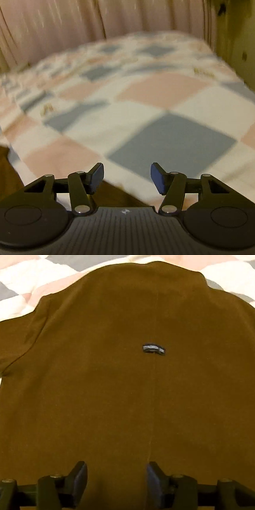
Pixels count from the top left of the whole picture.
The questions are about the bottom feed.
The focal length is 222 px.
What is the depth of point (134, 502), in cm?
23.0
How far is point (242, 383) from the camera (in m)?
0.258
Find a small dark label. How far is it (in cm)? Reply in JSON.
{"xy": [153, 348], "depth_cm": 28.5}
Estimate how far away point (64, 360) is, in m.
0.292
